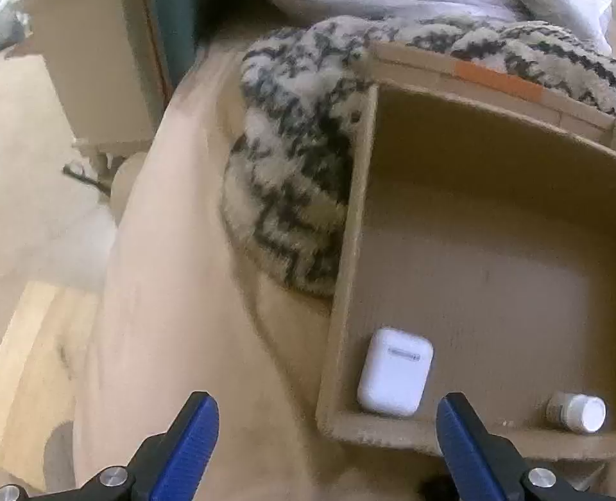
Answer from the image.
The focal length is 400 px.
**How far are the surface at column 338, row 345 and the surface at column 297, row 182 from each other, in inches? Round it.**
5 inches

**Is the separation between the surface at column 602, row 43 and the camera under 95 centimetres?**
yes

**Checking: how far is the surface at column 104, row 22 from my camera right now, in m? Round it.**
0.56 metres

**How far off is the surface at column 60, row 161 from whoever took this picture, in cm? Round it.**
104 centimetres

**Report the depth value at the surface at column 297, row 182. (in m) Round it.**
0.27 metres

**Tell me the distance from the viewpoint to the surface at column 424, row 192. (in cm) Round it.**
30 centimetres

